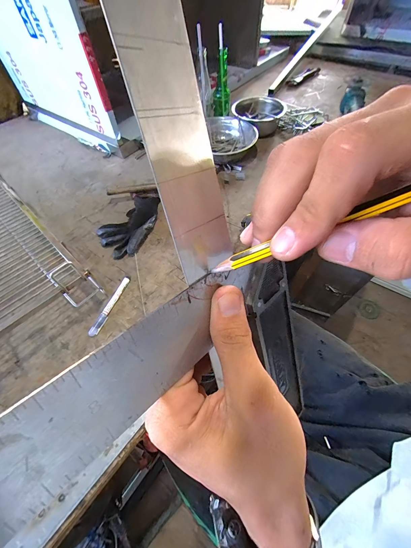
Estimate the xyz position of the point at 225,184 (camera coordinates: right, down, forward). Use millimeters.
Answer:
(58, -261, 703)

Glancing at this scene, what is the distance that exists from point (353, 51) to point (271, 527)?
1.929m

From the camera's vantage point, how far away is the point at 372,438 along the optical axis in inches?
14.63

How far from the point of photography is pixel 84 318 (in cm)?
48.1

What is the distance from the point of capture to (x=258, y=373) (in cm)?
12.2

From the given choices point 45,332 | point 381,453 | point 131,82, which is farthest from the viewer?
point 45,332

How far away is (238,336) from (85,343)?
42.0 cm

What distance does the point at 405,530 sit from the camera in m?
0.254

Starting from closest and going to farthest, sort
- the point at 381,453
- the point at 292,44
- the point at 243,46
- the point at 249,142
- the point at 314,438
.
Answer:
the point at 381,453 → the point at 314,438 → the point at 249,142 → the point at 243,46 → the point at 292,44

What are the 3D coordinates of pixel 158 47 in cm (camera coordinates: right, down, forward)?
(-1.9, -9.0, 9.6)

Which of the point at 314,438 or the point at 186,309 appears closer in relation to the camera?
the point at 186,309

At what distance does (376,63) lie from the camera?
1264mm

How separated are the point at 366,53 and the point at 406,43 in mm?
243

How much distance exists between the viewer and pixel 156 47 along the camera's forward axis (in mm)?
96

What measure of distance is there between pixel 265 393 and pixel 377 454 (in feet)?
1.271

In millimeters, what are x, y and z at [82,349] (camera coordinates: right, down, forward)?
(-229, 141, 451)

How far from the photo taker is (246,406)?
4.53 inches

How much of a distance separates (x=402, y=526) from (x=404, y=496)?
0.028 metres

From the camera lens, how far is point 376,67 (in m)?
1.275

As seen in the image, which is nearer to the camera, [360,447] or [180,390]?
[180,390]

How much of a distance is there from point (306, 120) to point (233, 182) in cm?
42.0

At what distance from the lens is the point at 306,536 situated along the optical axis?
0.126m
